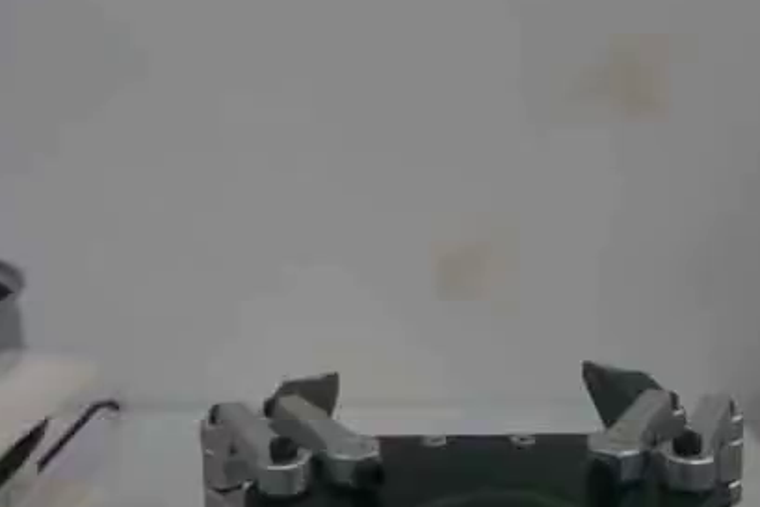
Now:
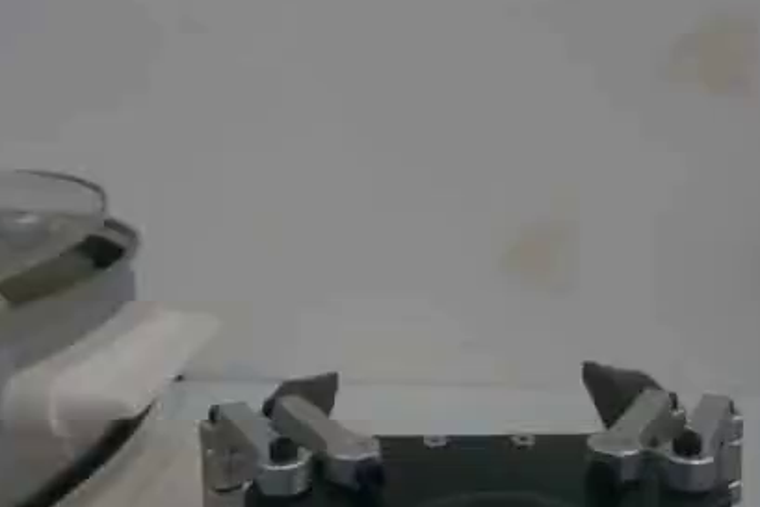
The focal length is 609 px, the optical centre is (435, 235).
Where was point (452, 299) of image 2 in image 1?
[381, 325]
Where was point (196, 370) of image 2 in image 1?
[130, 400]
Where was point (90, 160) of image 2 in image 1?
[17, 194]
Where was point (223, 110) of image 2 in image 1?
[150, 144]
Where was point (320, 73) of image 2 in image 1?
[244, 107]
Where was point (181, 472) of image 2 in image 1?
out of view
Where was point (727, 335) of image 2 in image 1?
[650, 354]
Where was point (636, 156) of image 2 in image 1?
[554, 184]
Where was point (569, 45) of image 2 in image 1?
[485, 78]
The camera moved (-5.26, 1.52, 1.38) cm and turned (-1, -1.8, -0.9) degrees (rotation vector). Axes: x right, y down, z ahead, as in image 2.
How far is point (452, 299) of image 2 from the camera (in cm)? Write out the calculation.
In image 1: (381, 325)
Lens distortion: small
With the camera's turn undone = (381, 325) rotated by (1, 1.8, 0.9) degrees = (399, 313)
Shift in x = 399 - 452 = -53 px
Pixels from centre = 399 - 435 = -36 px
Depth = (focal length * move right - pixels from centre * move ahead) / shift = (609 * (-5.26) - (-36) * 1.38) / (-53) = (-3203.34 - (-49.68)) / (-53) = -3153.66 / (-53) = 59.5 cm
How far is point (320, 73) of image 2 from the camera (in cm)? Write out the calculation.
In image 1: (244, 107)
Lens distortion: small
With the camera's turn undone = (244, 107) rotated by (1, 1.8, 0.9) degrees = (266, 94)
Shift in x = 266 - 320 = -54 px
Pixels from centre = 266 - 435 = -169 px
Depth = (focal length * move right - pixels from centre * move ahead) / shift = (609 * (-5.26) - (-169) * 1.38) / (-54) = (-3203.34 - (-233.22)) / (-54) = -2970.12 / (-54) = 55.0 cm
